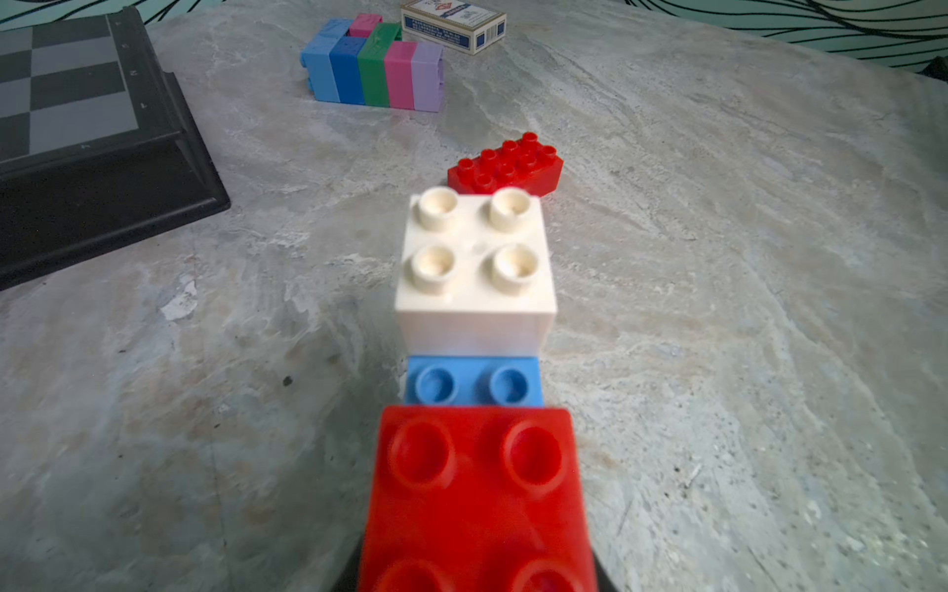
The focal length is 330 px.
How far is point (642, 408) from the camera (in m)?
0.136
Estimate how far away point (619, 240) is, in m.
0.185
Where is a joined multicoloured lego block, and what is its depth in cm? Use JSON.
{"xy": [363, 66], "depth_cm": 24.1}
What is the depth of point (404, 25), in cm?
34.2
